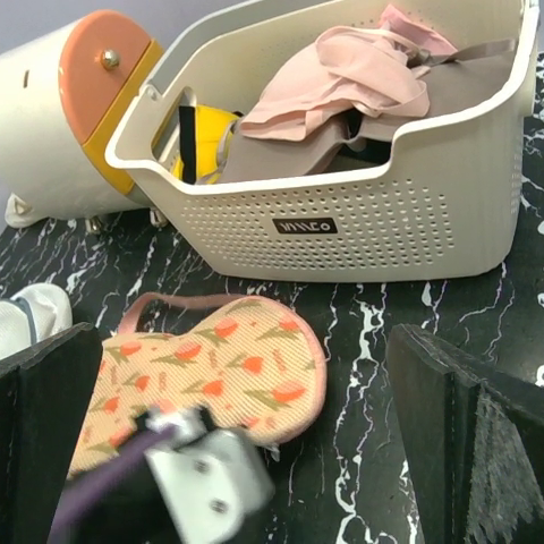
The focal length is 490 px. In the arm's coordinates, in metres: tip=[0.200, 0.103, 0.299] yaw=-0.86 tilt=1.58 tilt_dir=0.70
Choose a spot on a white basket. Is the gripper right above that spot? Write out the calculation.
White basket: pixel (419, 210)
Going straight down, the gripper lands at: (414, 534)
Gap right in the image ≈ 0.067 m
Gap up in the image ≈ 0.202 m
Image right, in the arm's axes = (cos(yaw), sin(yaw)) = (cos(-0.86), sin(-0.86)) = (0.652, -0.758)
Image up, in the arm's axes = (-sin(yaw), cos(yaw)) = (0.758, 0.652)
Move = gap right · image right + gap up · image up = 0.067 · (0.652, -0.758) + 0.202 · (0.758, 0.652) = (0.197, 0.081) m
New position = tip + move = (0.200, 0.103) + (0.197, 0.081) = (0.397, 0.184) m
Distance to move = √(0.197² + 0.081²) = 0.213 m
Lined up (within 0.02 m)? 0.213 ≥ 0.02, so no
